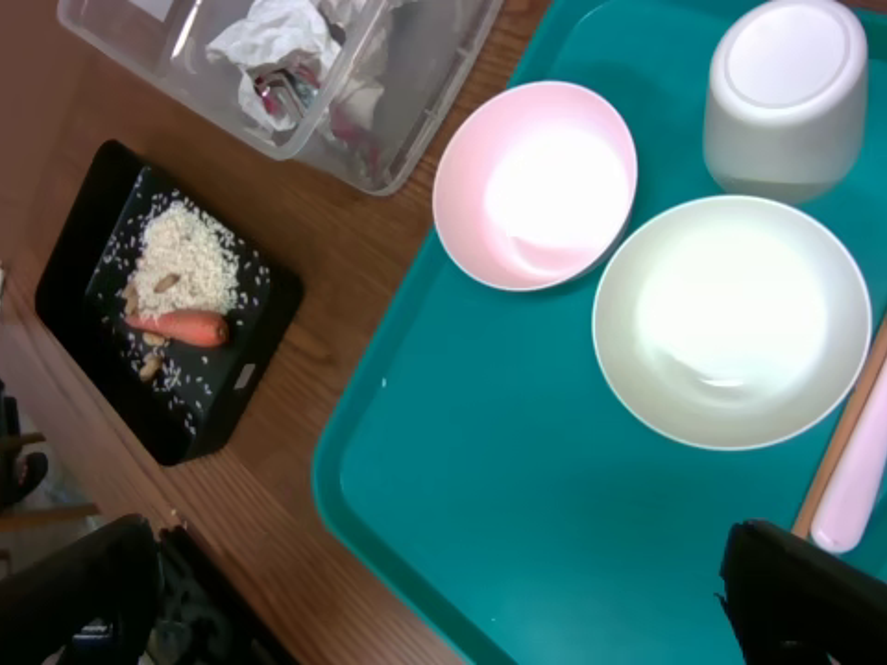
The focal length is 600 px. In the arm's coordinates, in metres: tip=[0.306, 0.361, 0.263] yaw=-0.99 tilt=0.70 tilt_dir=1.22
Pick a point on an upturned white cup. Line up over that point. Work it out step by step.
Upturned white cup: pixel (788, 93)
Going straight down, the gripper lands at: (661, 443)
Error right in the picture ≈ 0.065 m
Error up in the picture ≈ 0.148 m
Picture right, in the arm's axes = (cos(yaw), sin(yaw)) = (cos(-0.99), sin(-0.99)) = (0.549, -0.836)
Picture up, in the arm's axes = (-sin(yaw), cos(yaw)) = (0.836, 0.549)
Move = error right · picture right + error up · picture up = 0.065 · (0.549, -0.836) + 0.148 · (0.836, 0.549) = (0.159, 0.027) m
Goal = tip + move = (0.306, 0.361) + (0.159, 0.027) = (0.465, 0.388) m
Distance to move = √(0.159² + 0.027²) = 0.161 m
Lined up to begin with (within 0.02 m)? 0.161 ≥ 0.02, so no
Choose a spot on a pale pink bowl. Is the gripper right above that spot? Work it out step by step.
Pale pink bowl: pixel (534, 185)
Going straight down, the gripper lands at: (661, 443)
Error right in the picture ≈ -0.068 m
Error up in the picture ≈ 0.155 m
Picture right, in the arm's axes = (cos(yaw), sin(yaw)) = (cos(-0.99), sin(-0.99)) = (0.549, -0.836)
Picture up, in the arm's axes = (-sin(yaw), cos(yaw)) = (0.836, 0.549)
Move = error right · picture right + error up · picture up = -0.068 · (0.549, -0.836) + 0.155 · (0.836, 0.549) = (0.092, 0.142) m
Goal = tip + move = (0.306, 0.361) + (0.092, 0.142) = (0.398, 0.503) m
Distance to move = √(0.092² + 0.142²) = 0.169 m
Lined up (within 0.02 m)? 0.169 ≥ 0.02, so no
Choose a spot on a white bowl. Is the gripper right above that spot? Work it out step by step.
White bowl: pixel (730, 324)
Going straight down, the gripper lands at: (661, 443)
Error right in the picture ≈ 0.038 m
Error up in the picture ≈ 0.063 m
Picture right, in the arm's axes = (cos(yaw), sin(yaw)) = (cos(-0.99), sin(-0.99)) = (0.549, -0.836)
Picture up, in the arm's axes = (-sin(yaw), cos(yaw)) = (0.836, 0.549)
Move = error right · picture right + error up · picture up = 0.038 · (0.549, -0.836) + 0.063 · (0.836, 0.549) = (0.074, 0.003) m
Goal = tip + move = (0.306, 0.361) + (0.074, 0.003) = (0.380, 0.364) m
Distance to move = √(0.074² + 0.003²) = 0.074 m
Lined up (within 0.02 m)? 0.074 ≥ 0.02, so no
